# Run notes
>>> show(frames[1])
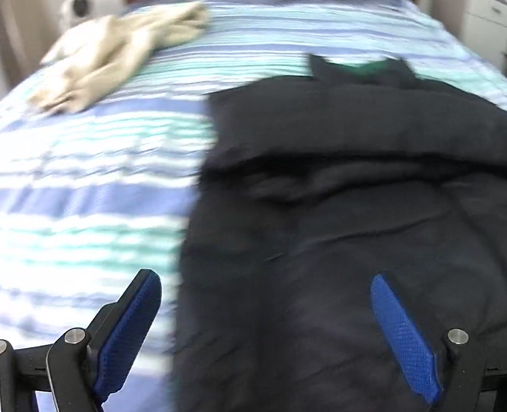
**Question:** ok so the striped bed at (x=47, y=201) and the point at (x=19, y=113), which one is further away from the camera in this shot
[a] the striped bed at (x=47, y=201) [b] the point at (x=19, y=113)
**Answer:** [b]

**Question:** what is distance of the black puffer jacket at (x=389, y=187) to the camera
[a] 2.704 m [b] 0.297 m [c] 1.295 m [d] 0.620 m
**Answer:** [b]

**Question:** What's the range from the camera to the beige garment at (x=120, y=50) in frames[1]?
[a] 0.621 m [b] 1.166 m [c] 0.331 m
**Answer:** [a]

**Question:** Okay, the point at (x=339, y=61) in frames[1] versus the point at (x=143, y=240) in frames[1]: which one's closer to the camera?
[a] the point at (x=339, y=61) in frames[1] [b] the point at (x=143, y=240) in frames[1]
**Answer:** [b]

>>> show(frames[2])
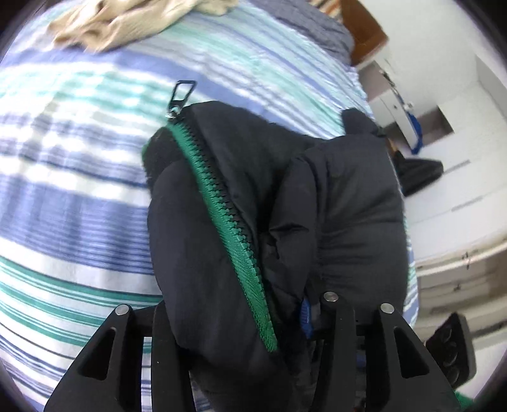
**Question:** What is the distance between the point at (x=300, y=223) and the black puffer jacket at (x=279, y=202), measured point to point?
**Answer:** 0.017 m

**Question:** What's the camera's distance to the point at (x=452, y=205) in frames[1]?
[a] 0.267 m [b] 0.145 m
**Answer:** [a]

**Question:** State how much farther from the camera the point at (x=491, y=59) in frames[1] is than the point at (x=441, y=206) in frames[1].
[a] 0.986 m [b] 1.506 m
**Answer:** [a]

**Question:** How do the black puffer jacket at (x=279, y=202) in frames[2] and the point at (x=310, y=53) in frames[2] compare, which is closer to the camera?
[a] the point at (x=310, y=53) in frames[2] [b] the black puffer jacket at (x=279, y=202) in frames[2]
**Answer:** [b]

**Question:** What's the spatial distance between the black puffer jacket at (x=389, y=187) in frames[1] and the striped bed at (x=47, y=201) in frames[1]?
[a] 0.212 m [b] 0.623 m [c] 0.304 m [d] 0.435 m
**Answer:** [d]

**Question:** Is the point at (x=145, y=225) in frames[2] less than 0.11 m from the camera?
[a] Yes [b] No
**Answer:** [b]

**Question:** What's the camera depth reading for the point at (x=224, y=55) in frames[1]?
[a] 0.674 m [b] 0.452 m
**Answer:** [a]

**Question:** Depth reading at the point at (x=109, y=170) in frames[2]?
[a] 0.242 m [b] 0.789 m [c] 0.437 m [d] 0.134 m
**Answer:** [d]

